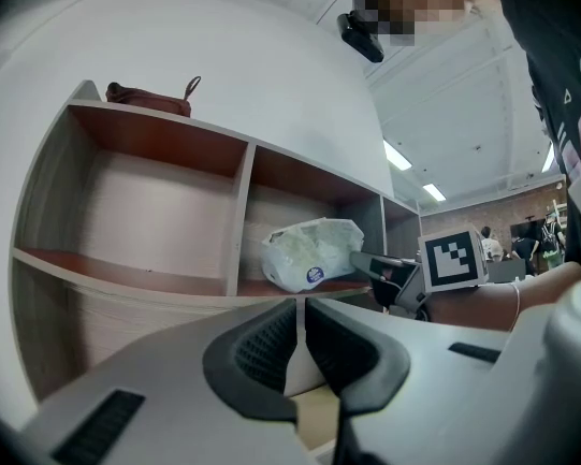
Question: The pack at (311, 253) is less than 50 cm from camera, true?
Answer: yes

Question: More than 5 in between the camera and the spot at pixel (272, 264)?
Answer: yes

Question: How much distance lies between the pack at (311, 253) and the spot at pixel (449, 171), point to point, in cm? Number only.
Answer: 423.4

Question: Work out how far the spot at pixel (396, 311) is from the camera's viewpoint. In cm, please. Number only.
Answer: 18.8

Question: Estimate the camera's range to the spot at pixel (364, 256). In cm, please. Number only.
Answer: 24.5

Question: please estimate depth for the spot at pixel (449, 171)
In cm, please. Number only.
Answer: 243.8

